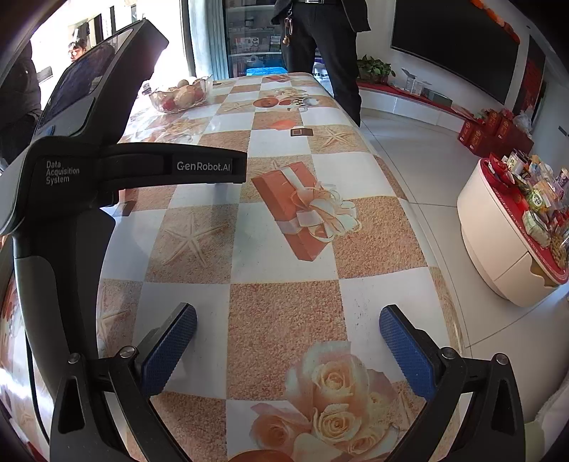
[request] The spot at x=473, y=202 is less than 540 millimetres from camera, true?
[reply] nope
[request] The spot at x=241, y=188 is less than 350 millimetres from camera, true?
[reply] yep
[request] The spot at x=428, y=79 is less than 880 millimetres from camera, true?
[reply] nope
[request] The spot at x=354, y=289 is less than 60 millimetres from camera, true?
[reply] nope
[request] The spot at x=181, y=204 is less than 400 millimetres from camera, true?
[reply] yep
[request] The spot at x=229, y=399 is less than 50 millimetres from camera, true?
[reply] nope
